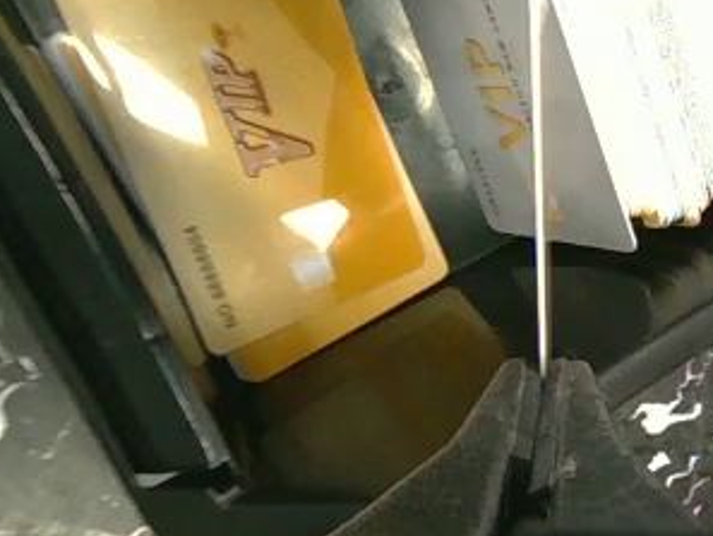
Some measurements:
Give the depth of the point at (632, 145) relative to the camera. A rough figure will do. Maybe 21 cm.
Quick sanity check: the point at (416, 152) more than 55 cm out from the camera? no
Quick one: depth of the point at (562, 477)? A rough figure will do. Looks like 9 cm.
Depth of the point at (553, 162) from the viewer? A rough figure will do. Approximately 22 cm.
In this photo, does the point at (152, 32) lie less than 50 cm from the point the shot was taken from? yes
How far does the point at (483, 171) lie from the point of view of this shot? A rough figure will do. Looks like 25 cm.
